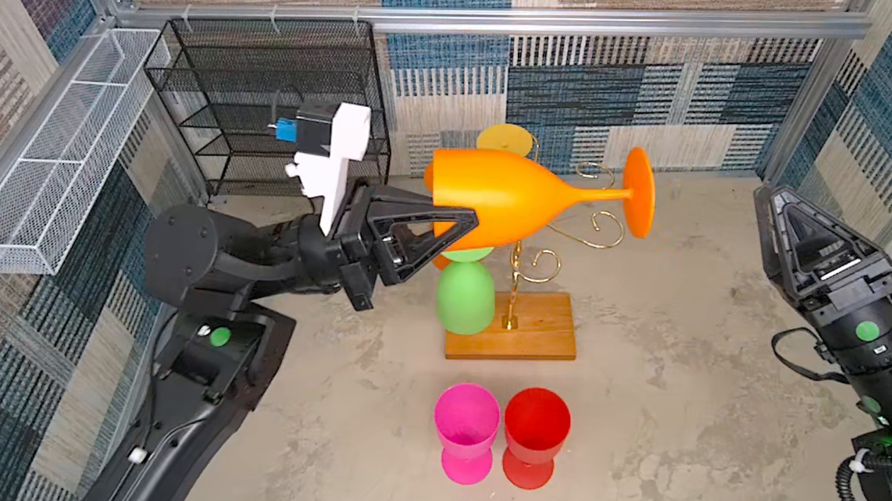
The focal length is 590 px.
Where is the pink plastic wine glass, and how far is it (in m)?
(467, 416), 0.816 m
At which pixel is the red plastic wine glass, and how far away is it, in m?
(537, 420), 0.780 m
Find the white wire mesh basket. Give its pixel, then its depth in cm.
(29, 225), 71.3 cm
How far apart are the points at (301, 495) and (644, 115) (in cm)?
91.0
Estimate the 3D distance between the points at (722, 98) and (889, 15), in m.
0.28
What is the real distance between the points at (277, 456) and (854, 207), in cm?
102.6
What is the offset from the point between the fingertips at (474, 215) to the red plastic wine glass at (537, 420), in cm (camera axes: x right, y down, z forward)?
8.9, 25.7, 32.9
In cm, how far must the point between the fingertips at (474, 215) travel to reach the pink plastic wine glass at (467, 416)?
45.1
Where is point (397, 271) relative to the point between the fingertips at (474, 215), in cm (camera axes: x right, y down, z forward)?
-5.9, 4.2, 0.4
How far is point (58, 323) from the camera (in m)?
0.83
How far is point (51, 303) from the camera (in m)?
0.81
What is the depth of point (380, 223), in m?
0.43
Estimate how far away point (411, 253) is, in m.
0.47
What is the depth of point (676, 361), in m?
0.97
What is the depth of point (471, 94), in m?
1.13
